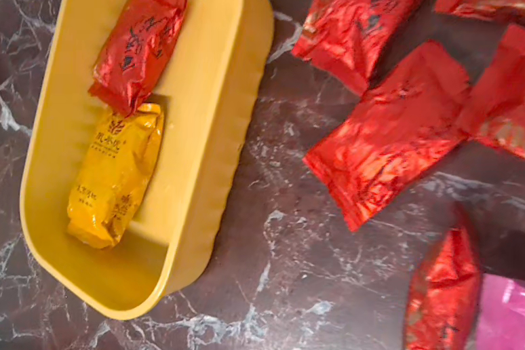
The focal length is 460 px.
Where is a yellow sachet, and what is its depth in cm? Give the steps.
Pixel: (121, 154)
Edges: (83, 160), (147, 184)
Size in the image = sqrt((147 - 83)^2 + (184 - 160)^2) = 68 px
Real size: about 5.4 cm
Depth = focal length * real size / size in the image = 460 * 5.4 / 68 = 36.5 cm
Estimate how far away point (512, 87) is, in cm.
22.5
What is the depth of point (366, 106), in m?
0.263
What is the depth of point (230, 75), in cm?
27.2
